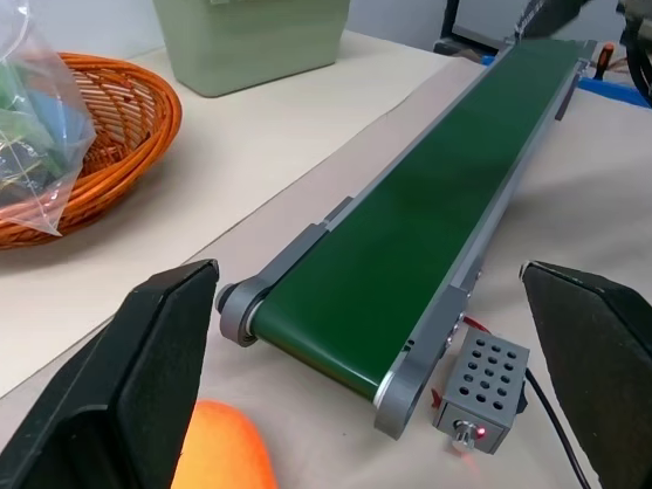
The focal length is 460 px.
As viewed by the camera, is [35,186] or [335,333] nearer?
[335,333]

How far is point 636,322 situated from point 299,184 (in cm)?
40.4

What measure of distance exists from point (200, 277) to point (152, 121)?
15.68 inches

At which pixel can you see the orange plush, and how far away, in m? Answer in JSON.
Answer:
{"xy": [224, 467], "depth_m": 0.212}

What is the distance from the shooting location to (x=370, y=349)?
237mm

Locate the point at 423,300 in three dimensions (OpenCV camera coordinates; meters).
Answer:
(0.055, 0.032, 0.262)

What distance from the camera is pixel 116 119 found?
0.47m

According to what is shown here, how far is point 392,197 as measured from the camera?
1.100 feet

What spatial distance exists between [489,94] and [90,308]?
42.9cm

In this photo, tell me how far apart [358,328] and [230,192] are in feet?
0.79

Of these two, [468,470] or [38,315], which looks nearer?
[468,470]

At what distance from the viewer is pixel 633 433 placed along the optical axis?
0.07 m

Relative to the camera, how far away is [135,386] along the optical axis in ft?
0.20

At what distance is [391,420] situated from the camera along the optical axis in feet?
0.70

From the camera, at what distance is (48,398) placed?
61 millimetres

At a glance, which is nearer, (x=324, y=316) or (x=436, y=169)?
(x=324, y=316)

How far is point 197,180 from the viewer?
45.1 centimetres

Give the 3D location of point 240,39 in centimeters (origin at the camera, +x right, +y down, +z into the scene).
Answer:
(-10.4, -25.1, 56.3)

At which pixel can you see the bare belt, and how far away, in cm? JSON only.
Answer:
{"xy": [423, 222], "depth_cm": 31.4}
